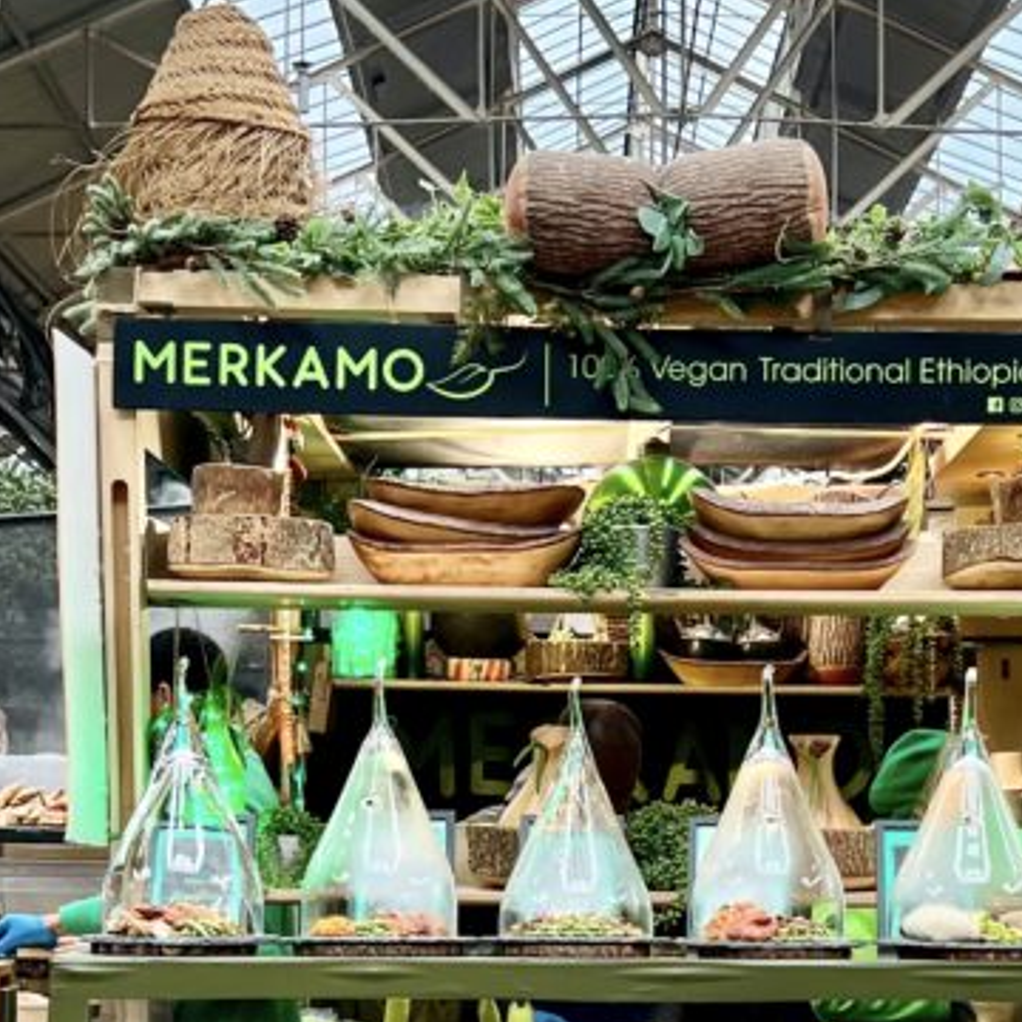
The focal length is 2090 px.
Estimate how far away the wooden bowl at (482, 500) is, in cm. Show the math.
Endpoints: (354, 500), (581, 506)
Physical size ~ 40.4 cm
Apparent size = sqrt((581 - 354)**2 + (506 - 500)**2) = 227 px
Depth = focal length * physical size / apparent size = 2090 * 40.4 / 227 = 372.0 cm
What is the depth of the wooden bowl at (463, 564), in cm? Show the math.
Endpoints: (353, 552), (573, 549)
Physical size ~ 39.3 cm
Apparent size = sqrt((573 - 353)**2 + (552 - 549)**2) = 220 px
Depth = focal length * physical size / apparent size = 2090 * 39.3 / 220 = 373.4 cm
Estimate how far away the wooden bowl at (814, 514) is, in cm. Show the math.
Endpoints: (690, 521), (910, 514)
Physical size ~ 39.5 cm
Apparent size = sqrt((910 - 690)**2 + (521 - 514)**2) = 220 px
Depth = focal length * physical size / apparent size = 2090 * 39.5 / 220 = 375.2 cm
